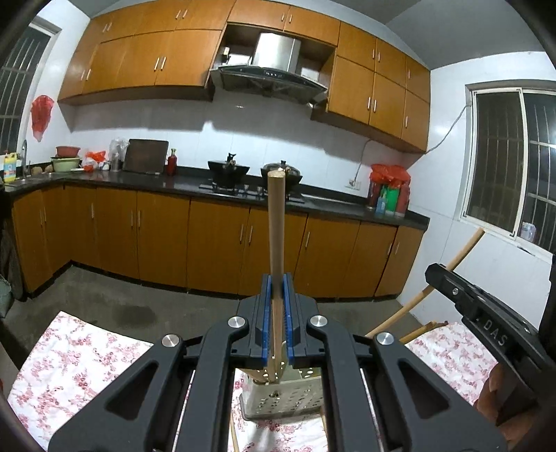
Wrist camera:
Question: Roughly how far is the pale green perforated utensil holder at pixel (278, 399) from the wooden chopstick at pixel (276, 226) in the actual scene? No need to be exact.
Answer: Straight line: 25 centimeters.

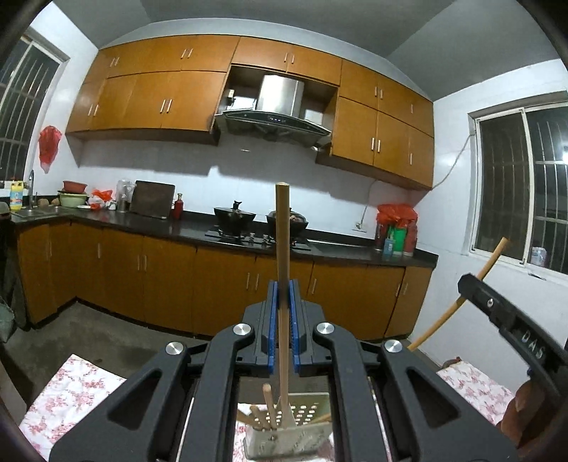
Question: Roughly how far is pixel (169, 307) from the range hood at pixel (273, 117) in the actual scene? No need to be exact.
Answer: Straight line: 147 centimeters.

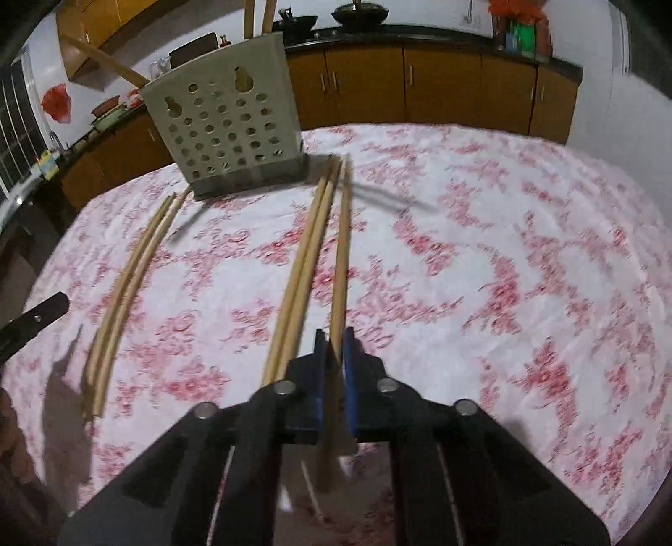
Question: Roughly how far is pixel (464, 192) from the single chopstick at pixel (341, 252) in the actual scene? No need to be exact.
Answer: Straight line: 13 centimeters.

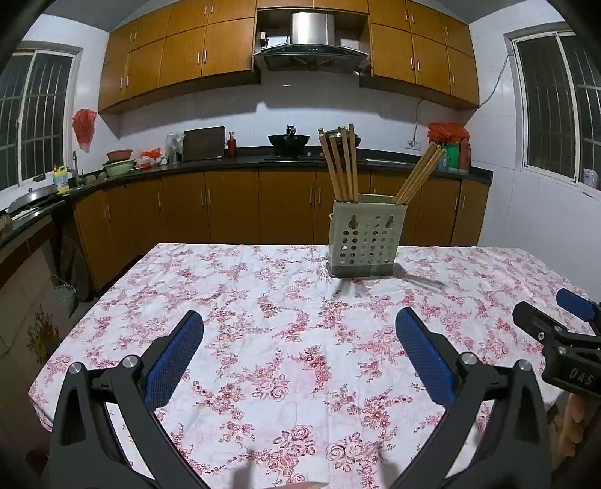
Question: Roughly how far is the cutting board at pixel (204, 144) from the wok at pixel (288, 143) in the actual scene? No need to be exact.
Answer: Straight line: 84 centimeters.

